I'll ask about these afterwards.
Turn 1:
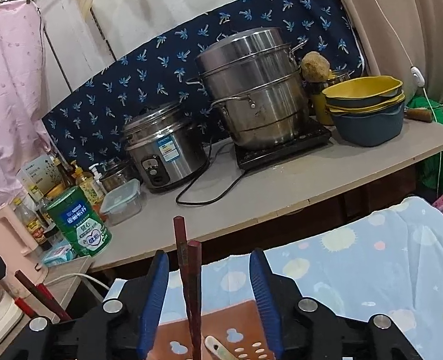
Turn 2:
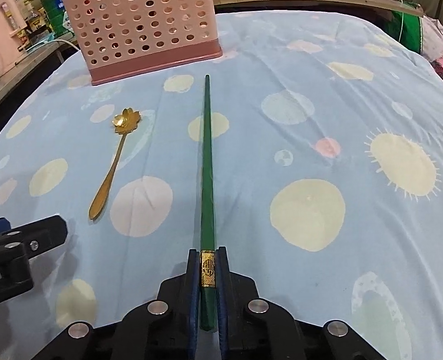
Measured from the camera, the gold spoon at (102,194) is 17.0 cm away.
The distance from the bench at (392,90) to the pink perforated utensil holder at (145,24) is 28.6 cm.
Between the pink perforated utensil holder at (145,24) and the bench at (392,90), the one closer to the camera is the bench.
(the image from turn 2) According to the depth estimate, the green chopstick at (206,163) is 16.9 cm from the camera.
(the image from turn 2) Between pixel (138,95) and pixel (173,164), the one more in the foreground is pixel (173,164).
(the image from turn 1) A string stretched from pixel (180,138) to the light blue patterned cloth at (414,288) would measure 72.9 cm.
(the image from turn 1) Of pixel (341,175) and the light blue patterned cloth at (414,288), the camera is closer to the light blue patterned cloth at (414,288).
